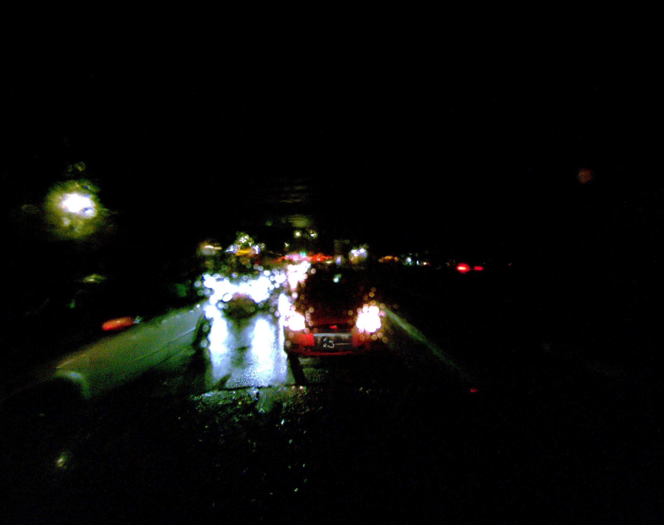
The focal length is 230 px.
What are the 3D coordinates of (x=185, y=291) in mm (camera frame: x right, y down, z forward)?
(-2656, 474, 4195)

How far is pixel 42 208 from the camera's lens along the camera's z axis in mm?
9619

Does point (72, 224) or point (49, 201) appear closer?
point (49, 201)

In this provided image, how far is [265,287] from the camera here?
857 cm

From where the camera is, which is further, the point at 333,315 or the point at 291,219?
the point at 291,219

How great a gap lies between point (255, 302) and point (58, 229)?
32.4 feet

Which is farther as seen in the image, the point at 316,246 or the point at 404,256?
the point at 316,246

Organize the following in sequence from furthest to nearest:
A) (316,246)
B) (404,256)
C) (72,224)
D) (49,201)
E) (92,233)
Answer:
(316,246) → (404,256) → (92,233) → (72,224) → (49,201)

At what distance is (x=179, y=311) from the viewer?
13.0 ft

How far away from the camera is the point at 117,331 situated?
2682mm

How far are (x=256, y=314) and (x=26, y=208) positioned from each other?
33.5ft

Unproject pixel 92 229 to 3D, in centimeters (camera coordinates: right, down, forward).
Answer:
(-1207, -181, 1168)

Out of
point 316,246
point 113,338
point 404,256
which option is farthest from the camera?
point 316,246

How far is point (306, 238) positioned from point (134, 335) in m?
72.3

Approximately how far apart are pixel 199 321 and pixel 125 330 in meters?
1.59

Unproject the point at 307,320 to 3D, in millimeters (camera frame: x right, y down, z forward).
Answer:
(-399, 863, 3648)

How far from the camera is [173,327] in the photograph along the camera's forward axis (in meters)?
3.50

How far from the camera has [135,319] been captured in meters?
2.81

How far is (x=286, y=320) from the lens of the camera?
4.03m

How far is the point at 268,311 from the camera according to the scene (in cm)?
846

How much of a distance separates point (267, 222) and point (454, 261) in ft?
131

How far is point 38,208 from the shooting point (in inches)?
374

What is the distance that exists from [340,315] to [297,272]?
31.6 m
